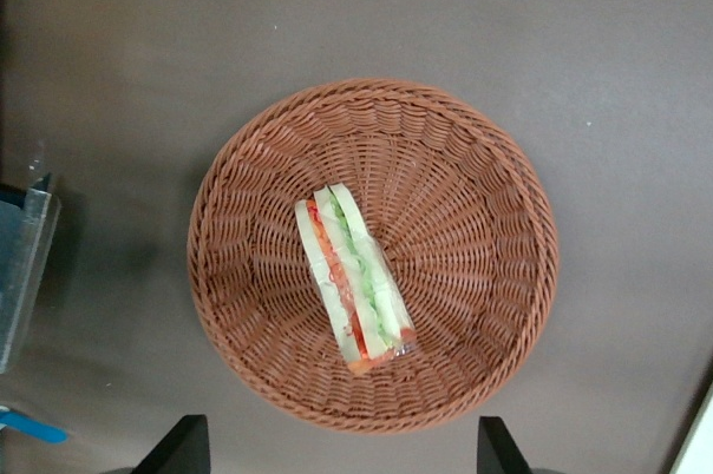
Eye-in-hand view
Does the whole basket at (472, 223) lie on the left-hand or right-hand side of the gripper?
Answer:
right
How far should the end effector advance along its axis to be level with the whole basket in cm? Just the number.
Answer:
23.6
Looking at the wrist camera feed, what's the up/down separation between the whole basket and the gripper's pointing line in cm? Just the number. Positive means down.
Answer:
-5.9
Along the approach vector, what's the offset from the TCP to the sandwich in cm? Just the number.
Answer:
16.5
